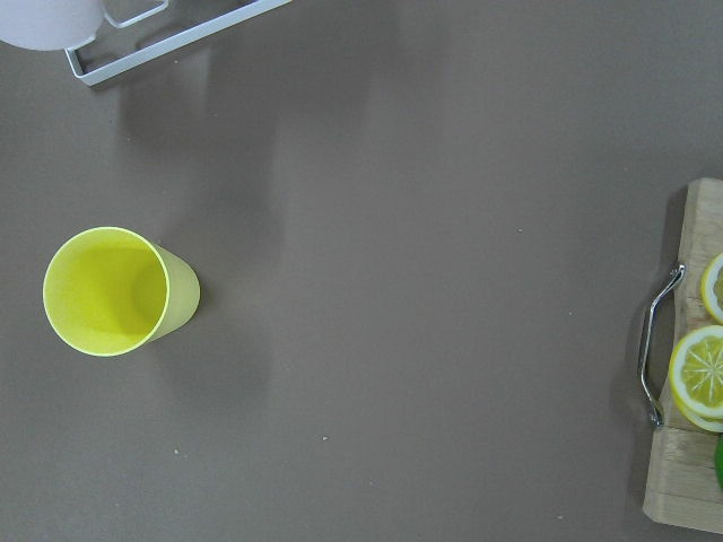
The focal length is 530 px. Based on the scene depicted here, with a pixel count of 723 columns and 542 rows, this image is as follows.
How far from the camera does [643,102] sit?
0.381 metres

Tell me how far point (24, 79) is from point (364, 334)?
1.064 feet

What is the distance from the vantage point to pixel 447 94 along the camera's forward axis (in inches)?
15.22

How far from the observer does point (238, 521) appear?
1.223 feet

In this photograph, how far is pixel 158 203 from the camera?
0.390m

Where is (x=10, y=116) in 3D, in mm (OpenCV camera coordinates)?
(-268, -120, 398)

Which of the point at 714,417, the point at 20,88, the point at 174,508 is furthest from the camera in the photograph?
the point at 20,88

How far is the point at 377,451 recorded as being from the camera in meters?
0.372

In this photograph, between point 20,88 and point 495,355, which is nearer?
point 495,355

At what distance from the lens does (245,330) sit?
381 mm

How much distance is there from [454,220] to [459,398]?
12.7cm

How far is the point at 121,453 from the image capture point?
1.243 feet

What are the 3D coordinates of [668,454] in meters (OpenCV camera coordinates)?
(0.204, 0.120, 0.348)

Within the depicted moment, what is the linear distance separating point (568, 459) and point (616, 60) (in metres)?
0.289

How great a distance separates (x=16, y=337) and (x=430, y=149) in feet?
1.101

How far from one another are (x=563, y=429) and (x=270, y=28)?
0.362 m

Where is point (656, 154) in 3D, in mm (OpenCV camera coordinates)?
(213, -87, 378)

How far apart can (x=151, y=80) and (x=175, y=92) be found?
0.021 m

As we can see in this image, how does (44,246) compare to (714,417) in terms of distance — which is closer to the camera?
(714,417)

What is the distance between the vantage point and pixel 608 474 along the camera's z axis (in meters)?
0.365

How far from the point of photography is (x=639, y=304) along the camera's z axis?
372mm

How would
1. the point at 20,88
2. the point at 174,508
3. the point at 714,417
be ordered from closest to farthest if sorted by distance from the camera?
the point at 714,417, the point at 174,508, the point at 20,88

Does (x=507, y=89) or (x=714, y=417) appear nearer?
(x=714, y=417)
